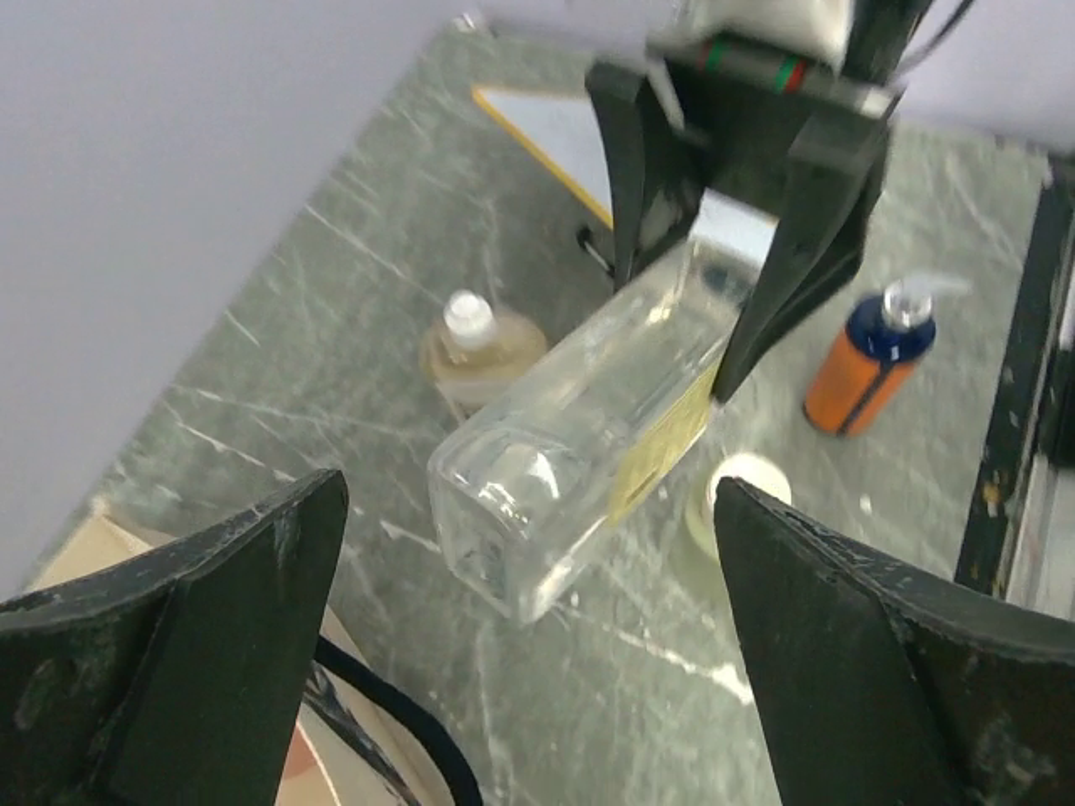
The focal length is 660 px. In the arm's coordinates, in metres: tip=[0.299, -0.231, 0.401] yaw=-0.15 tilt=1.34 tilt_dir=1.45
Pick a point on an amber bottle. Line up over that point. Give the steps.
Amber bottle: pixel (479, 345)
Spot straight below the gripper: (606, 665)
Error right in the picture: about -0.069 m
Error up in the picture: about 0.183 m
Picture right, in the arm's axes = (cos(yaw), sin(yaw)) = (cos(-0.15), sin(-0.15)) = (0.989, -0.149)
Picture up, in the arm's axes = (-sin(yaw), cos(yaw)) = (0.149, 0.989)
Move = error right * picture right + error up * picture up = -0.069 * (0.989, -0.149) + 0.183 * (0.149, 0.989) = (-0.041, 0.191) m
Goal = tip + move = (0.299, -0.231) + (-0.041, 0.191) = (0.258, -0.040) m
Distance to move = sqrt((-0.041)^2 + 0.191^2) = 0.195 m
Lined up before the move (within 0.02 m)? 0.195 >= 0.02, so no
